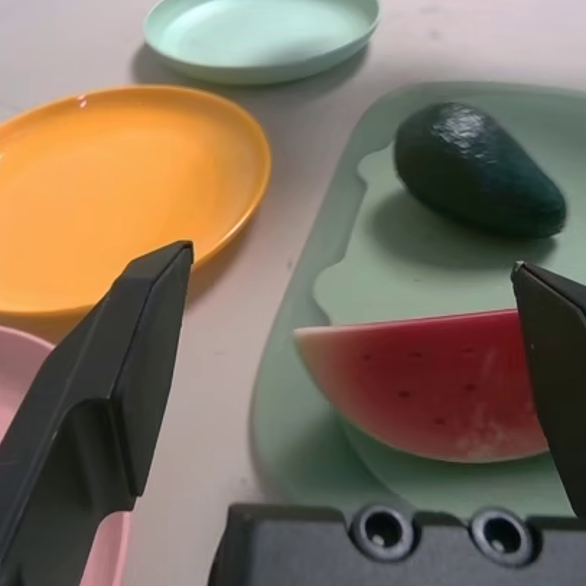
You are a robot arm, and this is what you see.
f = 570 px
1. Which fits the blank to make this true, farther from or closer to: 'the avocado is ___ the camera than the watermelon'?
farther from
2. To shove the watermelon toward the middle of the image, which side of it do you press on, left or right?
right
3. If you set aside whichever of the avocado and the watermelon is farther from the camera, is the watermelon what remains?
yes
4. Say someone nudges the watermelon straight toward the middle of the picture. Would it slide right or left?
left
